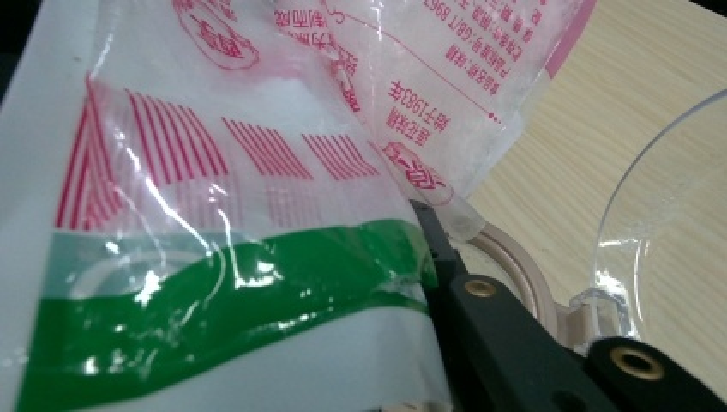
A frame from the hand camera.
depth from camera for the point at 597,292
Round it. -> Around 0.22 meters.
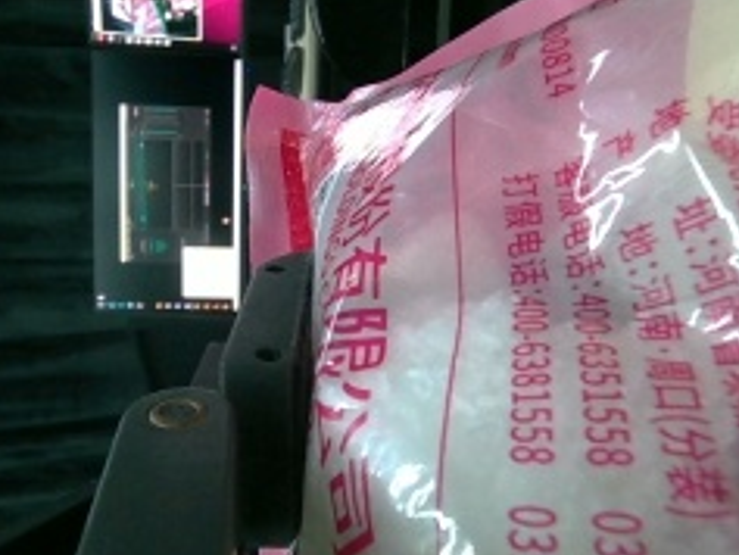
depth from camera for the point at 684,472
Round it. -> Around 0.07 meters.
